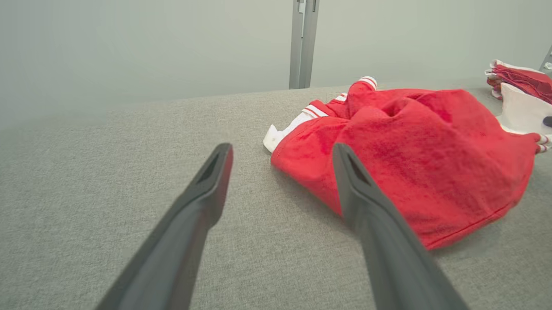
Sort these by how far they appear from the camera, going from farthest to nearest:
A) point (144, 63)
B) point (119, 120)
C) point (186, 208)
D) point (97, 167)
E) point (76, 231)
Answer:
1. point (144, 63)
2. point (119, 120)
3. point (97, 167)
4. point (76, 231)
5. point (186, 208)

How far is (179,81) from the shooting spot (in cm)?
68.7

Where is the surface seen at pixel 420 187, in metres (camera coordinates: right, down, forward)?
(0.119, 0.027, 0.209)

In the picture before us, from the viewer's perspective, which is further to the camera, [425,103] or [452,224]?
[425,103]

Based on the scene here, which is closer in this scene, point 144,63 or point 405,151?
point 405,151

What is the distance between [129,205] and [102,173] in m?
0.066

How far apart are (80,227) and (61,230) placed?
0.052ft

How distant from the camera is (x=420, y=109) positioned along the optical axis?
0.208 m

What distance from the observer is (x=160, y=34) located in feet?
1.993

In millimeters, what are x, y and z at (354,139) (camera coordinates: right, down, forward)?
(70, -14, 226)

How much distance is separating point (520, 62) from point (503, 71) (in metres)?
0.784

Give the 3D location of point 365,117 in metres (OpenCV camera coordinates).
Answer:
(0.080, -0.034, 0.224)

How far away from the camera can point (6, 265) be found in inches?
7.29

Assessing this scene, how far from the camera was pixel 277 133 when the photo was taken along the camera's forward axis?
296 mm

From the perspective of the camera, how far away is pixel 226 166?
9.4 cm

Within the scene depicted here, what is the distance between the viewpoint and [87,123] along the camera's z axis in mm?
353

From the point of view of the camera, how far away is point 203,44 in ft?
2.120

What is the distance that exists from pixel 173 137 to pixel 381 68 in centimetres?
75.3

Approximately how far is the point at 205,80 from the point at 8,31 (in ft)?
1.510

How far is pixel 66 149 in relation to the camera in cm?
30.2

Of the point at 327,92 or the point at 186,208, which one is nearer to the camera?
the point at 186,208

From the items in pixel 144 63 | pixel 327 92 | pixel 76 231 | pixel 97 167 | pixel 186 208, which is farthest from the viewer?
pixel 144 63

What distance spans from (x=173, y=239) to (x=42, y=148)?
36.5 cm
